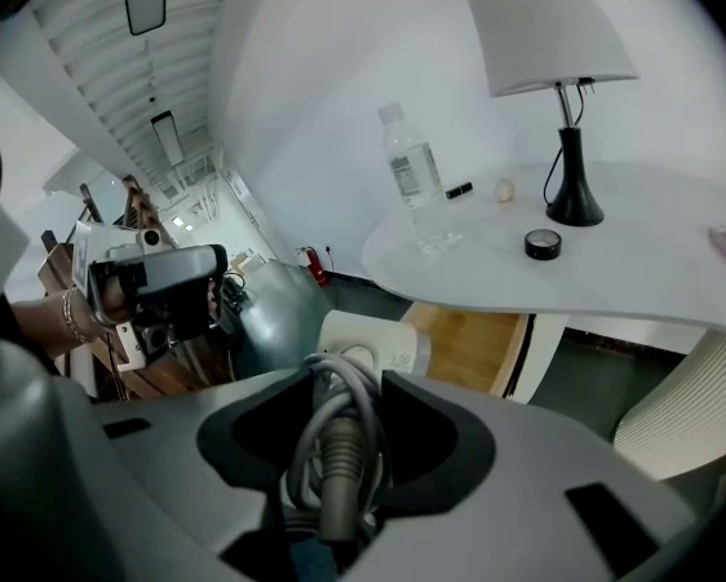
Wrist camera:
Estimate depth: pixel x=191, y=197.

around 2.899 m

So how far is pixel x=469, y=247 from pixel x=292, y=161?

around 1.409 m

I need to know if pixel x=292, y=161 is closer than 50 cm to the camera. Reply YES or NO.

NO

